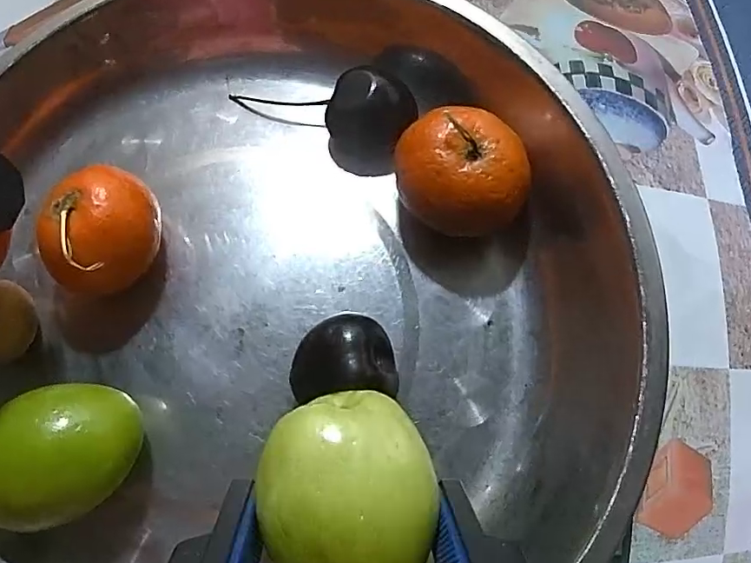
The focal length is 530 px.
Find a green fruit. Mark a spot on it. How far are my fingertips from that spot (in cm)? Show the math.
Where the fingertips would meet: pixel (345, 505), depth ≈ 12.9 cm
Green fruit: pixel (345, 476), depth ≈ 10.0 cm
Ahead = object depth − fingertip depth = 10.0 − 12.9 = -2.9 cm
Right of the fingertips ≈ 0.0 cm
Down from the fingertips ≈ -1.4 cm
Total distance = √(ahead² + right² + down²) = √((-2.9)² + 0.0² + (-1.4)²) = 3.2 cm
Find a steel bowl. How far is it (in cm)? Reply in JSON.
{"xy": [529, 339], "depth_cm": 14.6}
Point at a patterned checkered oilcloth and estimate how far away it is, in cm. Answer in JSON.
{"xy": [587, 76], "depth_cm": 15.9}
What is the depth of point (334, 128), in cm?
15.1
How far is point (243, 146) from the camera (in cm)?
16.0
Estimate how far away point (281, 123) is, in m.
0.161
